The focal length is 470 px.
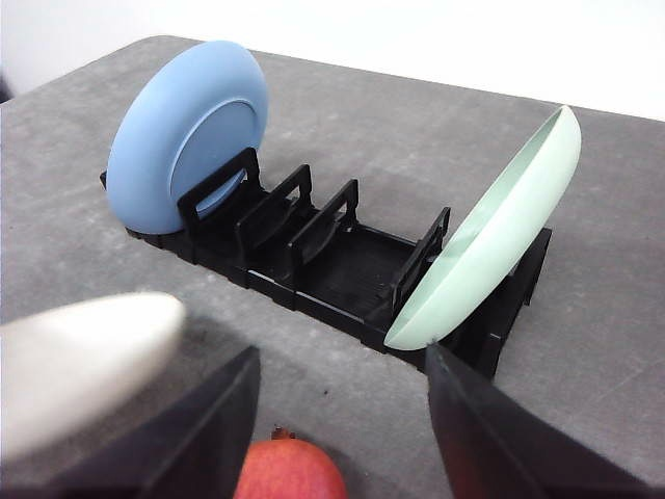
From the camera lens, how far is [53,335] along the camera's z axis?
34.4 cm

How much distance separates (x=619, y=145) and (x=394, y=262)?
0.352 meters

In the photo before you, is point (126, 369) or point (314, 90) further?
point (314, 90)

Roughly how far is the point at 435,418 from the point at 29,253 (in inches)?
21.10

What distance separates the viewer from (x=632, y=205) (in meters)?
0.505

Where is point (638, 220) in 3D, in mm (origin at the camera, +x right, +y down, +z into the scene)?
(306, -28, 487)

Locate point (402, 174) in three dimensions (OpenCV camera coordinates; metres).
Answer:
(0.075, -0.091, 0.575)

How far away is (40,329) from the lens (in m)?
0.348

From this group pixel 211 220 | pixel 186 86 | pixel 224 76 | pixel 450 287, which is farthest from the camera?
pixel 211 220

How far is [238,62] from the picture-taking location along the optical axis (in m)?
0.413

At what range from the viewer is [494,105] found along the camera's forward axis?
682mm

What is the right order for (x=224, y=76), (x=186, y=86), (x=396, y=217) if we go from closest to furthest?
(x=186, y=86) → (x=224, y=76) → (x=396, y=217)

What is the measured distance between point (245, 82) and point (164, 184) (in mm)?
117

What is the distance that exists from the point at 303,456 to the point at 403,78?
2.134ft

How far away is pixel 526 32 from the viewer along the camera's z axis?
64.7 centimetres

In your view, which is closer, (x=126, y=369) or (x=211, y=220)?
(x=126, y=369)

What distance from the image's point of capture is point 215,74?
0.389 meters

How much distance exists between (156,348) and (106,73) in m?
0.707

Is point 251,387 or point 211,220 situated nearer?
point 251,387

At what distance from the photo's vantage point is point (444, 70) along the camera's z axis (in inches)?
29.06

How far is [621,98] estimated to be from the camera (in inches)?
24.94

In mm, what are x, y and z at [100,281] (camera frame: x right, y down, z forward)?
(-240, 33, 471)

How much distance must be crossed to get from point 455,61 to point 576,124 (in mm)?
495
